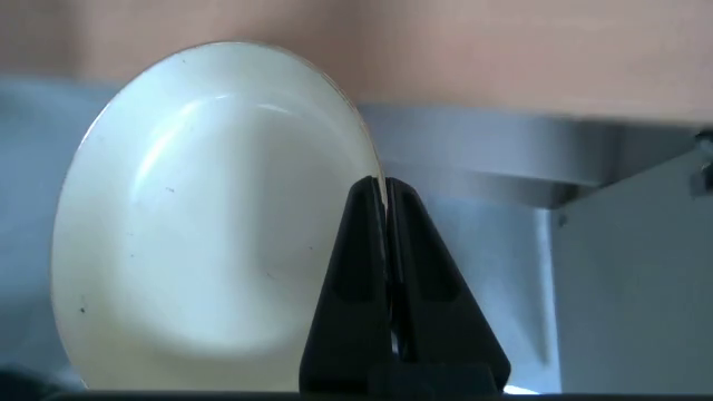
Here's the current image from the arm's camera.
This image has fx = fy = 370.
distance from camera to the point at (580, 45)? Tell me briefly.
The point at (580, 45) is at a depth of 19.0 cm.

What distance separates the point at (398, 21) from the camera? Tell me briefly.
The depth of the point at (398, 21) is 21.9 cm.

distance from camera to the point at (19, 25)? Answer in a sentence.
The point at (19, 25) appears at a camera distance of 32.7 cm.

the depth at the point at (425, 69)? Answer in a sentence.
The image puts the point at (425, 69) at a depth of 21.3 cm.

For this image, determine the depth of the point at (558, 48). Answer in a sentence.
From the viewpoint of this photo, the point at (558, 48) is 19.3 cm away.

